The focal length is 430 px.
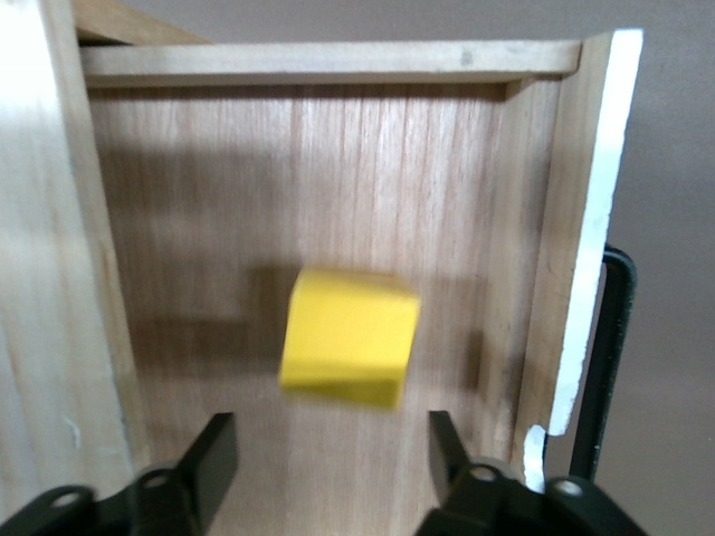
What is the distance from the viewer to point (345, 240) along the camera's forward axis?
20.8 cm

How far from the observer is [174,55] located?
0.139 meters

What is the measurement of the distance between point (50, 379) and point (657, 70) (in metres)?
0.368

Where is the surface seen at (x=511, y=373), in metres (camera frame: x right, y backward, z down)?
(0.066, -0.189, 0.046)

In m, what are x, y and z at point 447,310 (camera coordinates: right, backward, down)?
(0.044, -0.218, 0.021)

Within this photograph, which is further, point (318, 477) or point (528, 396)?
point (318, 477)

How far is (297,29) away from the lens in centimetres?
28.8

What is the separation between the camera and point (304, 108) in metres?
0.189

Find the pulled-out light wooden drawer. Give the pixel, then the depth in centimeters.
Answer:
(335, 190), 20.1 centimeters

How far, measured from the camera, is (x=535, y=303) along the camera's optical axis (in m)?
0.172

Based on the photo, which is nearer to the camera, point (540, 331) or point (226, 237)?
point (540, 331)

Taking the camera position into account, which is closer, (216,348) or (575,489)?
(575,489)

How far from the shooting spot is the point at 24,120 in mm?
116

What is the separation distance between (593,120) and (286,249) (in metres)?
0.139

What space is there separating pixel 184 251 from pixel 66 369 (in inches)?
3.26

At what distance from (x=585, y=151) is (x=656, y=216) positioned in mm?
227

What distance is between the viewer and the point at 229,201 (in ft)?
0.670

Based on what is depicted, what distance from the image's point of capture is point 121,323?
0.475ft
